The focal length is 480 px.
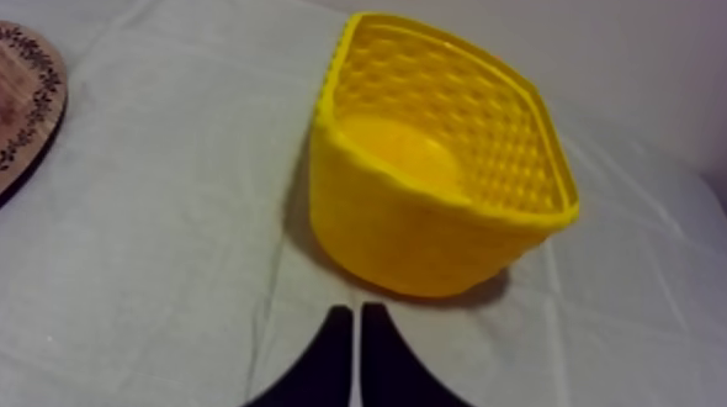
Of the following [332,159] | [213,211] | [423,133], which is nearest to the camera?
[332,159]

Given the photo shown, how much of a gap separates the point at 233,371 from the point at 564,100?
0.586m

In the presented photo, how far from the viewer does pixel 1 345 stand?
0.687 ft

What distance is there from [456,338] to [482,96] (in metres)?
0.221

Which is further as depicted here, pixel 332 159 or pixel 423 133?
pixel 423 133

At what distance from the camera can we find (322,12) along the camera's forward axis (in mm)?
581

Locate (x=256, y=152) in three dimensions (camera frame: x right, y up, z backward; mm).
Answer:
(-86, 41, -378)

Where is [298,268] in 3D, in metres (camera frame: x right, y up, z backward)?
(-0.043, -0.043, -0.316)

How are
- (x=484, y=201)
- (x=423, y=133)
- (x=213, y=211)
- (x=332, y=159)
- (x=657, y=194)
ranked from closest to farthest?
(x=332, y=159) → (x=213, y=211) → (x=484, y=201) → (x=423, y=133) → (x=657, y=194)

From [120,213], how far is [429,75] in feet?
0.932

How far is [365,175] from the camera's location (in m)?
0.248

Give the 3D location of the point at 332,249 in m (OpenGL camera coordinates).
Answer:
(-0.020, -0.030, -0.312)

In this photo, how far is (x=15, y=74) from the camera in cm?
33.0

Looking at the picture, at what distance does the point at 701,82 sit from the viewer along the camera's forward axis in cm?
58.2

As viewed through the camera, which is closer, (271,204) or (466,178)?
(271,204)

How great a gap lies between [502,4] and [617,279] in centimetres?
37.7

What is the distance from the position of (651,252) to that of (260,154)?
421 mm

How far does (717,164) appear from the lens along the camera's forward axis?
665 millimetres

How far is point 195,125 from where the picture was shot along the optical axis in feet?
1.236

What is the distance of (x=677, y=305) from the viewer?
16.36 inches

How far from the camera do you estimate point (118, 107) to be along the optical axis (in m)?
0.363

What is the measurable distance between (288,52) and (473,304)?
0.324 m

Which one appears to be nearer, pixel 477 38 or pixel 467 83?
pixel 467 83
